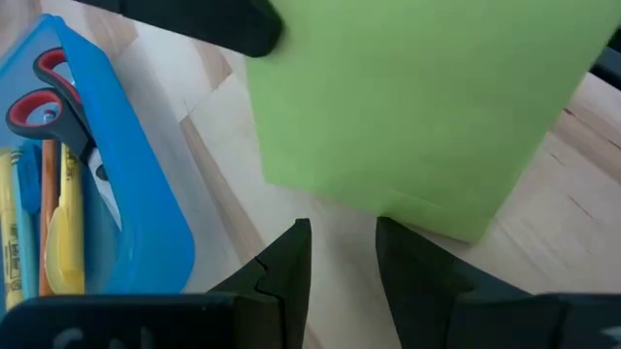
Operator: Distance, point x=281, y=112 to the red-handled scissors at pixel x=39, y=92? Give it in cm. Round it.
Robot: Roughly 19 centimeters.
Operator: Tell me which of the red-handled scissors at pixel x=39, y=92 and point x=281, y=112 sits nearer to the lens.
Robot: Point x=281, y=112.
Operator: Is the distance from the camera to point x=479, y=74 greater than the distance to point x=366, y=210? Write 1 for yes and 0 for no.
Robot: 0
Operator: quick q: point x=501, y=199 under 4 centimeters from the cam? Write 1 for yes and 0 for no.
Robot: 0
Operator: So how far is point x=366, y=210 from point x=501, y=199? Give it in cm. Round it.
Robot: Roughly 5 centimeters.
